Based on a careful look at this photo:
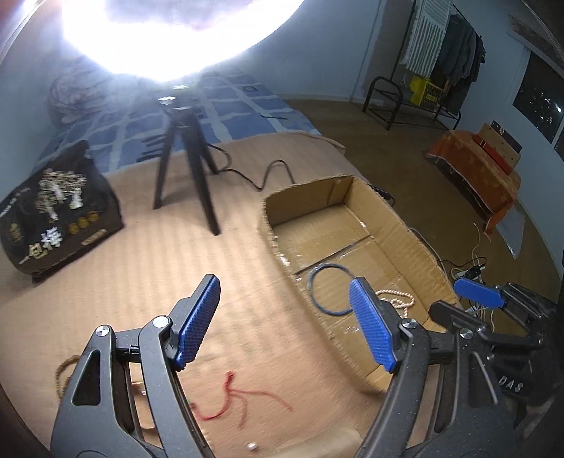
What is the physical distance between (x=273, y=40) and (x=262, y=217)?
1542 mm

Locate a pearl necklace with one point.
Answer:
(396,301)

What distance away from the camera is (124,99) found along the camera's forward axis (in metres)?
0.638

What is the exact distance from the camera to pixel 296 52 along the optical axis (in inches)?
49.54

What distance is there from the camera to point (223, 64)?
1.060m

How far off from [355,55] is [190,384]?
2162 mm

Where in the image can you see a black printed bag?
(53, 211)

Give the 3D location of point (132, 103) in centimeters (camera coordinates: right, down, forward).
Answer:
(-59.8, -47.8, 61.5)

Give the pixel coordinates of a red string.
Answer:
[228,387]

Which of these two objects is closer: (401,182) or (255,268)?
(255,268)

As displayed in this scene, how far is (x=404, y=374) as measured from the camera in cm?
4.7

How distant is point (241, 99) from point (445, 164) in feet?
4.617

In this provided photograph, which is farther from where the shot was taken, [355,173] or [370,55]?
[370,55]

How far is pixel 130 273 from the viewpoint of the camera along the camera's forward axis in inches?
9.34

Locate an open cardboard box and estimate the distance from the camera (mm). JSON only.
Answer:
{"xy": [416, 243], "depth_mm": 261}

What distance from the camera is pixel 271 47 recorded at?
117.0cm

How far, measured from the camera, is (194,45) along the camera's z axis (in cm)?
14.7

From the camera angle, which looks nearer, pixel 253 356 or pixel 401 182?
pixel 253 356

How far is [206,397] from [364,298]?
0.205 meters

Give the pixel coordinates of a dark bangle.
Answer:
(319, 282)

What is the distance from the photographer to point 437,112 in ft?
6.041

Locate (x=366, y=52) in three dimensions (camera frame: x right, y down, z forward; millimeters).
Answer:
(741, -1514, 1389)

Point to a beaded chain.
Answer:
(61, 377)
